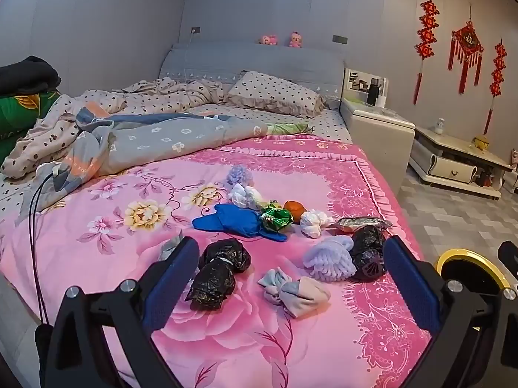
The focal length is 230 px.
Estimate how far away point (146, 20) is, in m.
1.579
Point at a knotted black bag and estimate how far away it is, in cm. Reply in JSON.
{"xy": [217, 275], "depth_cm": 25.3}
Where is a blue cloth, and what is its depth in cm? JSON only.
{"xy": [235, 223], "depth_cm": 39.4}
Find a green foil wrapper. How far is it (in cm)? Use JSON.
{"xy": [277, 219], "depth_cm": 39.6}
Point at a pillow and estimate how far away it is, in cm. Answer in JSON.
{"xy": [272, 99], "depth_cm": 173.5}
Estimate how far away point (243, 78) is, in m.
1.851
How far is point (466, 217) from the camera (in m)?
1.507
